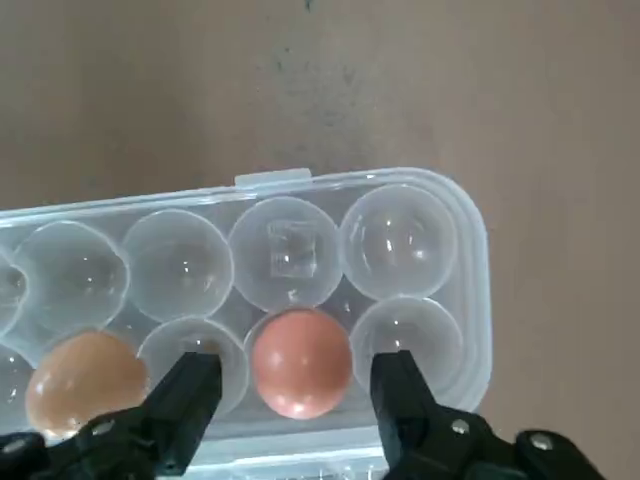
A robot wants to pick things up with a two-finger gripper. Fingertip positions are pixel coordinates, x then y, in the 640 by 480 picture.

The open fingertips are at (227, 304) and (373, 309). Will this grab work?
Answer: No

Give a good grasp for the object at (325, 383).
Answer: [[231, 340], [376, 370]]

